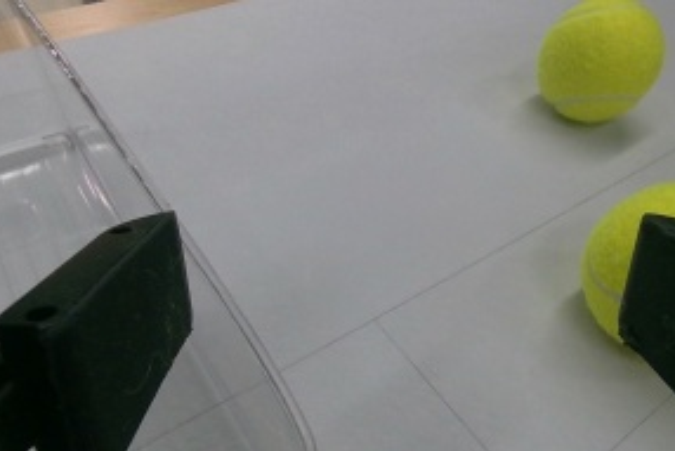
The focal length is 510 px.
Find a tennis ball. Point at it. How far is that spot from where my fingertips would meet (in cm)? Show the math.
Where the fingertips would meet: pixel (395, 261), depth ≈ 10.8 cm
Tennis ball: pixel (600, 64), depth ≈ 27.0 cm
Forward = object depth - fingertip depth = 27.0 - 10.8 = 16.2 cm
Right of the fingertips ≈ 11.6 cm
Down from the fingertips ≈ -11.1 cm
Total distance = √(forward² + right² + down²) = √(16.2² + 11.6² + (-11.1)²) = 22.8 cm
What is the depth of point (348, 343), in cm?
19.8
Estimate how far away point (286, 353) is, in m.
0.193
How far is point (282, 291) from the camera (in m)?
0.212
